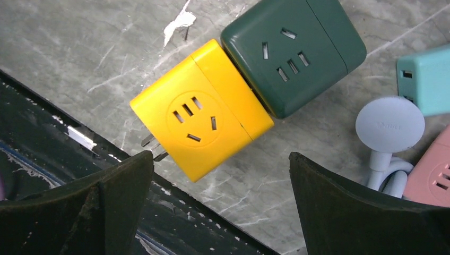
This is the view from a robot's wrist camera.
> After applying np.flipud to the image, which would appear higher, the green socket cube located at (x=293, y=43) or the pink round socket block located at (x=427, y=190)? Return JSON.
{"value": "the pink round socket block"}
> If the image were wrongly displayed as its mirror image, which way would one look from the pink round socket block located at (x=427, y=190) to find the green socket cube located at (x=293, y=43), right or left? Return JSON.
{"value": "right"}
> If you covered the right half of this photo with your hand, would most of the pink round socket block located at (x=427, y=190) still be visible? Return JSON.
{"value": "no"}
